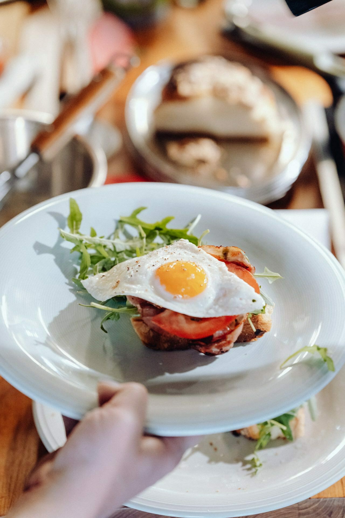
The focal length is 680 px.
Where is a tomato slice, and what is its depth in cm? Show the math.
Location: (190, 324)
Edges: (151, 320), (228, 324)
Apparent size = √((228 − 151)² + (324 − 320)²) = 77 px
Actual size ≈ 5.0 cm
Depth = focal length × actual size / apparent size = 680 × 5.0 / 77 = 44.2 cm
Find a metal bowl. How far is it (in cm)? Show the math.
Location: (237, 154)
Edges: (127, 120), (302, 165)
Apparent size = √((302 − 127)² + (165 − 120)²) = 181 px
Actual size ≈ 24.2 cm
Depth = focal length × actual size / apparent size = 680 × 24.2 / 181 = 90.9 cm
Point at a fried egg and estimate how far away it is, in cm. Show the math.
Location: (179, 283)
Edges: (81, 281), (261, 297)
Apparent size = √((261 − 81)² + (297 − 281)²) = 181 px
Actual size ≈ 12.0 cm
Depth = focal length × actual size / apparent size = 680 × 12.0 / 181 = 45.1 cm
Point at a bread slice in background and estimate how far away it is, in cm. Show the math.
Location: (276, 430)
Edges: (236, 434), (304, 423)
Apparent size = √((304 − 236)² + (434 − 423)²) = 69 px
Actual size ≈ 5.4 cm
Depth = focal length × actual size / apparent size = 680 × 5.4 / 69 = 53.2 cm
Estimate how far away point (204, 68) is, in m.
0.973
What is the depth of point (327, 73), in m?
1.064
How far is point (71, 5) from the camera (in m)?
1.059
